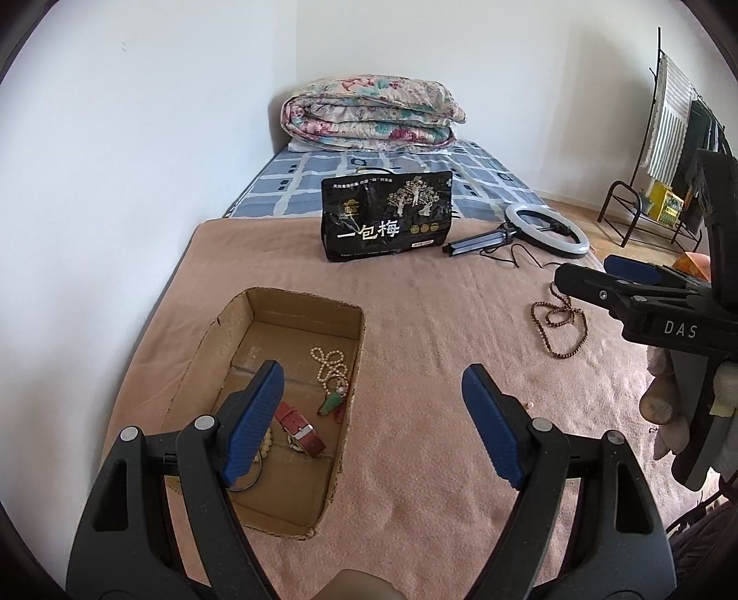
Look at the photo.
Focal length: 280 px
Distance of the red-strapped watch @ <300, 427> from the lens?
It's roughly 8.9 inches from the lens.
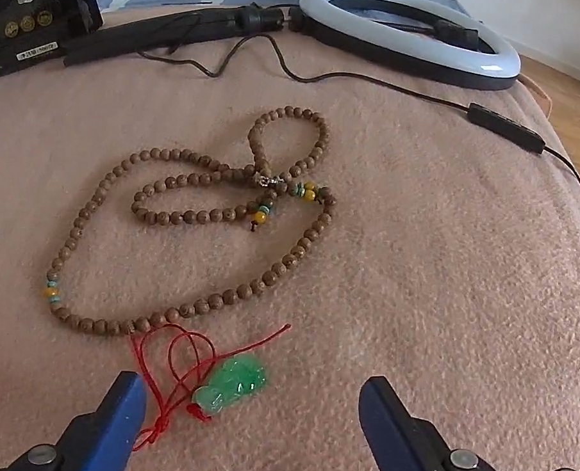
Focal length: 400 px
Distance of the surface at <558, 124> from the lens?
It's roughly 39.0 inches from the lens.
